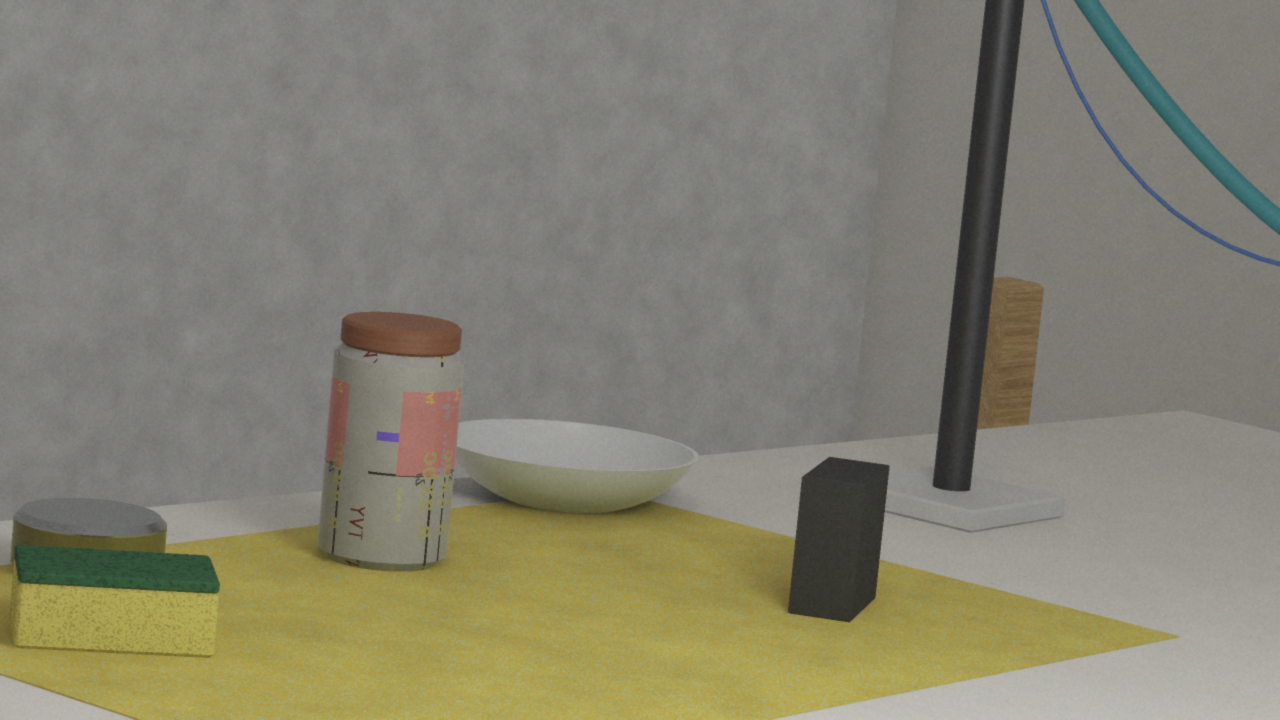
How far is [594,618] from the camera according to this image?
2.358m

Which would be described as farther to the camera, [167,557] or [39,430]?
[39,430]

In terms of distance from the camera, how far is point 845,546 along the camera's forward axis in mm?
2406

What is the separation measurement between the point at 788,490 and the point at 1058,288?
3.015 meters

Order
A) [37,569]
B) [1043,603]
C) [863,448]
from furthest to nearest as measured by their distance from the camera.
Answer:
[863,448] > [1043,603] > [37,569]

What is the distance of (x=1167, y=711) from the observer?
227.3 centimetres

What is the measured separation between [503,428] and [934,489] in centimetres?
28.8

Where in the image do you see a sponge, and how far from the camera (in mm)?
(114, 601), 2161 mm

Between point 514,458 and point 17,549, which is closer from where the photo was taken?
point 17,549

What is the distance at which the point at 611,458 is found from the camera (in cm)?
274.7

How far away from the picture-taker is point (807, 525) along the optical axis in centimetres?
241.0

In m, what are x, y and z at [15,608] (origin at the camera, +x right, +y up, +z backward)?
(-0.321, -0.128, -2.163)

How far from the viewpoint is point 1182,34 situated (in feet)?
18.373

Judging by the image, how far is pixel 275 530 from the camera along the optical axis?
98.85 inches

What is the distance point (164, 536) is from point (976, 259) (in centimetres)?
66.1

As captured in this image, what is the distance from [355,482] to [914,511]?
0.475 meters

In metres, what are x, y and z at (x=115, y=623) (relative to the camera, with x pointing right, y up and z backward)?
(-0.270, -0.136, -2.163)

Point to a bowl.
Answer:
[573,447]

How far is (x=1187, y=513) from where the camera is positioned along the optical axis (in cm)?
286.4
